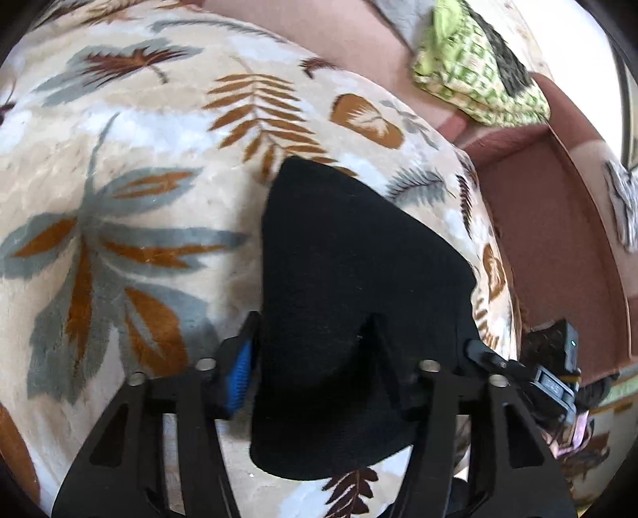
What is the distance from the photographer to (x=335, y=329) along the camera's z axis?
4.64 inches

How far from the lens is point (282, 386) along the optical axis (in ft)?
0.339

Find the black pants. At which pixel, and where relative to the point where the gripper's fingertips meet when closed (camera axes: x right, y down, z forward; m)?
(350,287), offset (0.019, -0.020, 0.000)

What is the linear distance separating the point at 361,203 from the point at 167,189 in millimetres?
117

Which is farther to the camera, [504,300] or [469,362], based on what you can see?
[504,300]

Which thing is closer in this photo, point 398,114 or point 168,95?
point 168,95

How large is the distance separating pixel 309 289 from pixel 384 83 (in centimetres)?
52.0

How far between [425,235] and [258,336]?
13.0 centimetres

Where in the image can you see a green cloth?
(478, 67)

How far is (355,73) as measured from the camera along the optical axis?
399 mm

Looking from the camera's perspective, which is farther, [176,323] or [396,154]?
[396,154]

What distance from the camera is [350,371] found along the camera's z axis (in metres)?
0.112

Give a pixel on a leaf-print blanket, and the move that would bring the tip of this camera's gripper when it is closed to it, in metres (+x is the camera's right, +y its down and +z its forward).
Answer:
[132,191], offset (-0.097, -0.072, -0.031)

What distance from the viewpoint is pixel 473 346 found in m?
0.167

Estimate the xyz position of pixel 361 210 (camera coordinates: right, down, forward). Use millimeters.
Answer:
(27, -31, 148)

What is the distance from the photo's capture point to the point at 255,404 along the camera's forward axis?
101 millimetres

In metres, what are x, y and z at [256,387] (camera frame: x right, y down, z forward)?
(-0.029, 0.062, 0.107)

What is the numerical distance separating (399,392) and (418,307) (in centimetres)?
9.3

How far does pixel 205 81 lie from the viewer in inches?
6.10

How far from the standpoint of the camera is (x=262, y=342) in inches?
4.19
